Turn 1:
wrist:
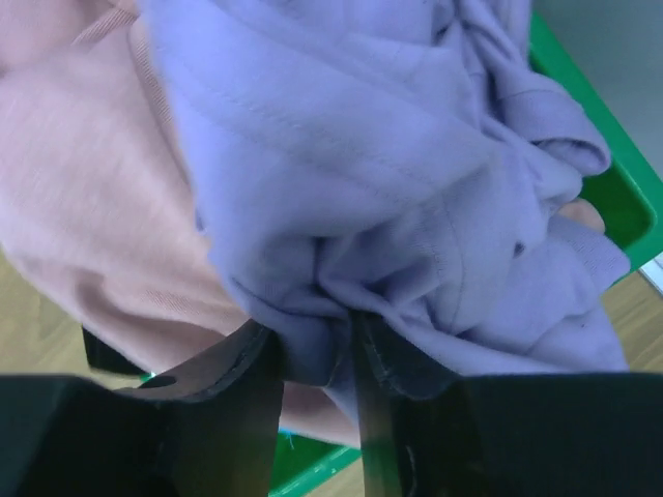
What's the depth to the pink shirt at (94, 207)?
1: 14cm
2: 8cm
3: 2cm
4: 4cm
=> 1: 14cm
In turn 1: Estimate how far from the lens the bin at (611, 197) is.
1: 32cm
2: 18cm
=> 2: 18cm
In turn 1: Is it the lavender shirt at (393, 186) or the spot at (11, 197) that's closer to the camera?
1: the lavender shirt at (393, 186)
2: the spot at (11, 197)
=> 1: the lavender shirt at (393, 186)
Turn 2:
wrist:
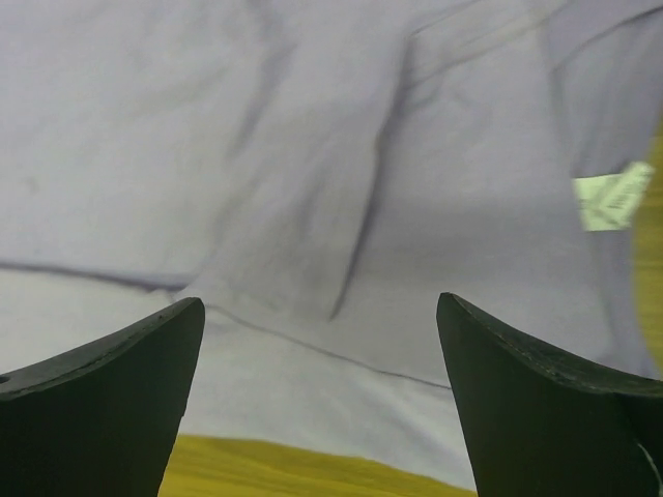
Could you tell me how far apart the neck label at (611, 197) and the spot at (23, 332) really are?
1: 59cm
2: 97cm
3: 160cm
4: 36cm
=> 4: 36cm
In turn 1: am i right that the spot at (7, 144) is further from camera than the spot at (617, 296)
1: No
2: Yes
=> 1: No
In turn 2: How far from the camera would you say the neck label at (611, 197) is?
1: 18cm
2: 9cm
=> 1: 18cm
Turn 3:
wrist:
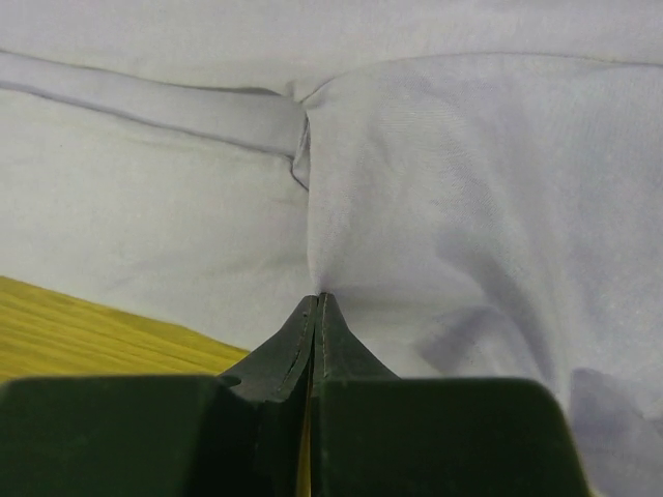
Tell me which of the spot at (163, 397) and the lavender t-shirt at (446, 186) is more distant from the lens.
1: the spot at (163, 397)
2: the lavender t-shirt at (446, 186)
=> 2: the lavender t-shirt at (446, 186)
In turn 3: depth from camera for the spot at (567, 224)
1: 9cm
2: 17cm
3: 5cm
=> 2: 17cm
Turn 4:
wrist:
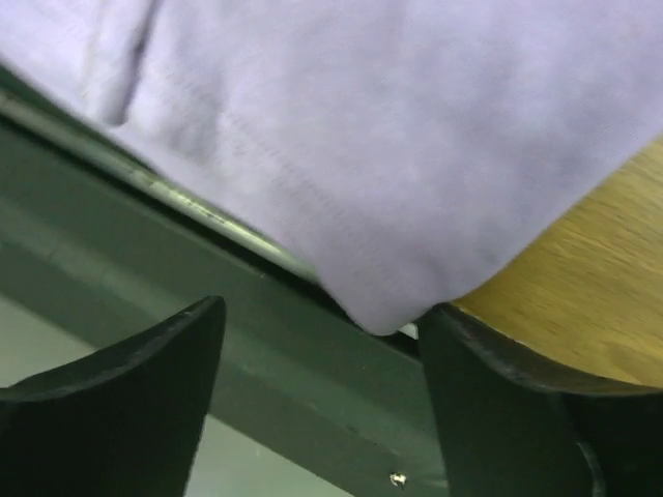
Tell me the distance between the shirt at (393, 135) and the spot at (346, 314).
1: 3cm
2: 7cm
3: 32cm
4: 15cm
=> 2: 7cm
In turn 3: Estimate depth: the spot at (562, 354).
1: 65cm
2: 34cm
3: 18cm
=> 3: 18cm
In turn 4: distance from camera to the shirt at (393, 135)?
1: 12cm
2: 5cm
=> 1: 12cm
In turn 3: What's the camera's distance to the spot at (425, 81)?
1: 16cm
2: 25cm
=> 1: 16cm
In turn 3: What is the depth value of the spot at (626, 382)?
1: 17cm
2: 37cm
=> 1: 17cm
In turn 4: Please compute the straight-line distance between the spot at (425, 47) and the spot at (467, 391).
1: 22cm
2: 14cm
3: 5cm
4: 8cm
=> 4: 8cm
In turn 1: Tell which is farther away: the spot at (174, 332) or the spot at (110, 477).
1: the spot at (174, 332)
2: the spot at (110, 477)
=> 1: the spot at (174, 332)
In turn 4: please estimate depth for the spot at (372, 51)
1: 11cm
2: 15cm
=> 1: 11cm
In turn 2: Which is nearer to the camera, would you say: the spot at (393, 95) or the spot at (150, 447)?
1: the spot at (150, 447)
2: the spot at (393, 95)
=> 1: the spot at (150, 447)
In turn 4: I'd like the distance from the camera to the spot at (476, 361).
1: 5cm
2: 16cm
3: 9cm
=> 3: 9cm
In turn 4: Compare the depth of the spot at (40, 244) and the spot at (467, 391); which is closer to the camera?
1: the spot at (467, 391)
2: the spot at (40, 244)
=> 1: the spot at (467, 391)
